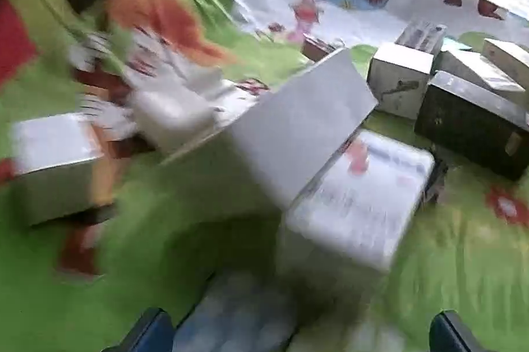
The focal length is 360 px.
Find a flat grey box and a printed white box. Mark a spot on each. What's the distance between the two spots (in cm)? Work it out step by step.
Flat grey box: pixel (300, 127), depth ≈ 12.9 cm
Printed white box: pixel (352, 213), depth ≈ 12.6 cm
Gap across the image ≈ 3.7 cm
Depth gap = 12.9 - 12.6 = 0.3 cm
Total distance = √(gap across the image² + depth gap²) = √(3.7² + 0.3²) = 3.7 cm
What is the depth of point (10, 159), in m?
0.16
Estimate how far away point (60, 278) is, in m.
0.14
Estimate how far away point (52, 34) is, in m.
0.18
